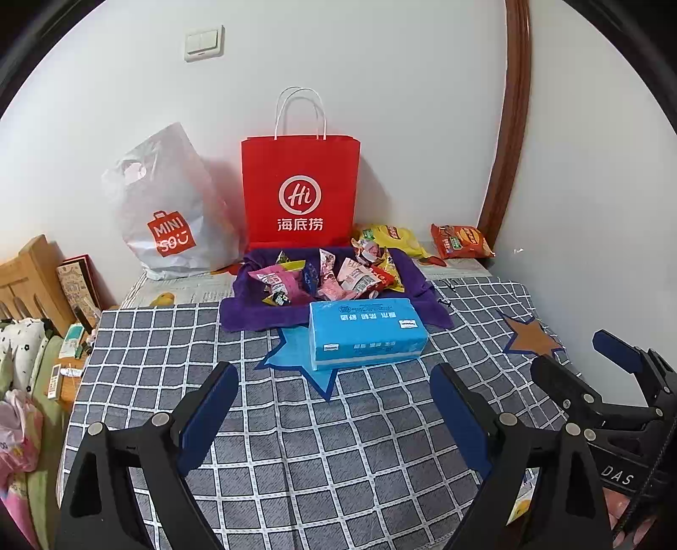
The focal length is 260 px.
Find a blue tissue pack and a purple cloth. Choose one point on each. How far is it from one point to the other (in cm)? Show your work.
Blue tissue pack: at (351, 333), depth: about 33.0 cm
Purple cloth: at (243, 312), depth: about 38.0 cm
Gap across the image: about 16.1 cm
Depth gap = 38.0 - 33.0 = 5.0 cm
Straight-line distance = sqrt(gap across the image^2 + depth gap^2) = sqrt(16.1^2 + 5.0^2) = 16.9 cm
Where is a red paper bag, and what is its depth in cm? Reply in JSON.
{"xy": [299, 182], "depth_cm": 47.5}
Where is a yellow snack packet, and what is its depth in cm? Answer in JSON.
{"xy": [386, 235], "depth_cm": 61.9}
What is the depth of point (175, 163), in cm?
35.1
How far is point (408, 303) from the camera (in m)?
0.39
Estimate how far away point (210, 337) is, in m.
0.37
